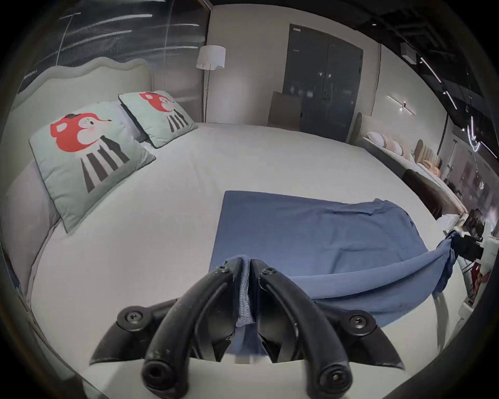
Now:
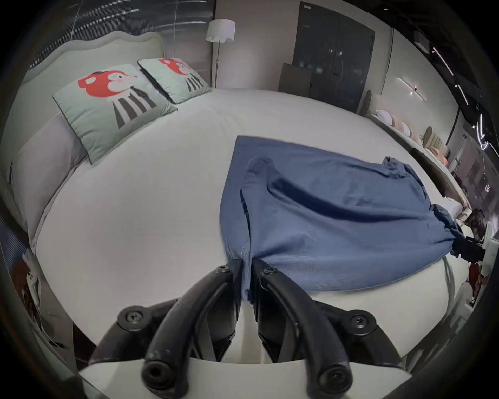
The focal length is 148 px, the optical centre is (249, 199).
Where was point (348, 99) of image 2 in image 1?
[338, 123]
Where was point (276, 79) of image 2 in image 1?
[266, 109]
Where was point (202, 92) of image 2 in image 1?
[186, 131]
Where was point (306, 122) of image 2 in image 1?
[298, 178]
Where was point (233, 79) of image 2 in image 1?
[224, 109]
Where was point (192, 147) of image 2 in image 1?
[160, 241]
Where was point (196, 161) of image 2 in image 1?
[164, 268]
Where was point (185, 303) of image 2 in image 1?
on the gripper
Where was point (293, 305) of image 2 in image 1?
on the gripper
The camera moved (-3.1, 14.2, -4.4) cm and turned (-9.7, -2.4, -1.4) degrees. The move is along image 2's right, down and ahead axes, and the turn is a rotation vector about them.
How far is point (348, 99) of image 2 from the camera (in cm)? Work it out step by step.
Match in image 1: (338, 123)
Lens distortion: too large to triangulate
Depth ≈ 197.0 cm
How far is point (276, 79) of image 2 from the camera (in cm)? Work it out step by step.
Match in image 1: (266, 109)
Lens distortion: too large to triangulate
Depth ≈ 192.1 cm
